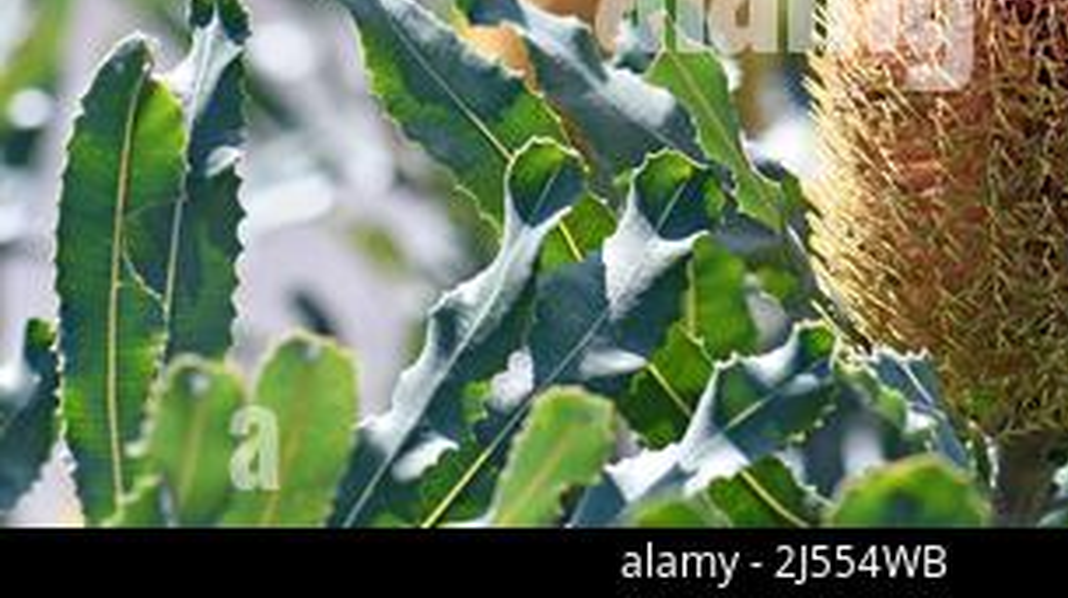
the depth at the serrated green leaf near [113, 267]? Around 78.6 centimeters
